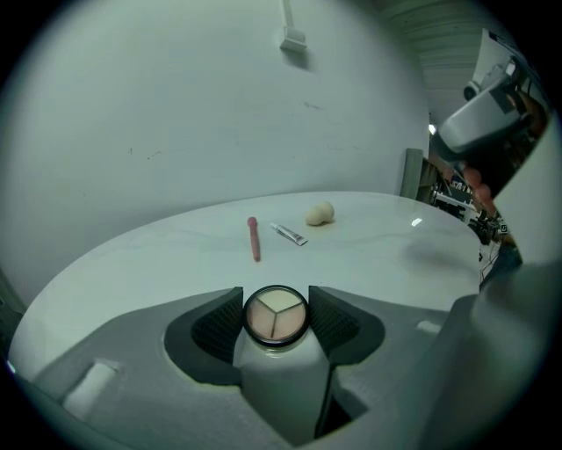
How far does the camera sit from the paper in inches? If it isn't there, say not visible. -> not visible
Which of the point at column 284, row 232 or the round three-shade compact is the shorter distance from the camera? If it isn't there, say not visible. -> round three-shade compact
